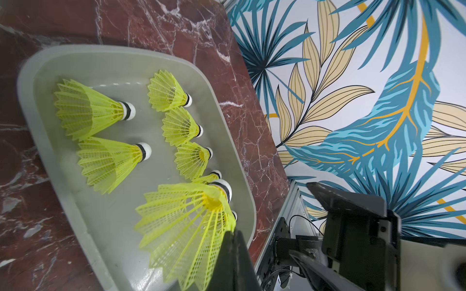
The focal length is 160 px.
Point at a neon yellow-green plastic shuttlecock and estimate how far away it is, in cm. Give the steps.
Location: (88, 112)
Edges: (80, 139), (99, 92)
Apparent span = √((99 - 80)² + (139 - 92)²) = 51 px
Actual span ≈ 5.5 cm
Depth = focal length · actual span / apparent span = 160 · 5.5 / 51 = 17.3 cm
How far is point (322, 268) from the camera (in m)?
0.148
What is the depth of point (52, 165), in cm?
14.4
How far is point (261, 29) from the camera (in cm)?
60.9
